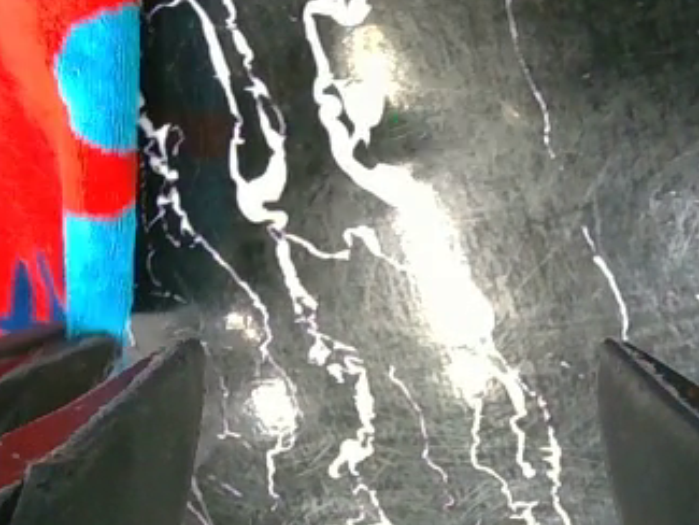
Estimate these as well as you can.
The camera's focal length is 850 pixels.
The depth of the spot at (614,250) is 0.243 m.
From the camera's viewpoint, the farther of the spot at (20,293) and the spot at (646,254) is the spot at (20,293).
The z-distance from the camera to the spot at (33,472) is 0.091 m.
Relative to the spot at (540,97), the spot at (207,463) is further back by 0.106 m.
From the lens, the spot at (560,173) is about 0.239 m away.
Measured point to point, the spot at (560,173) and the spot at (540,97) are 0.023 m apart.
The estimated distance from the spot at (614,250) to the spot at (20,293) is 0.210 m.
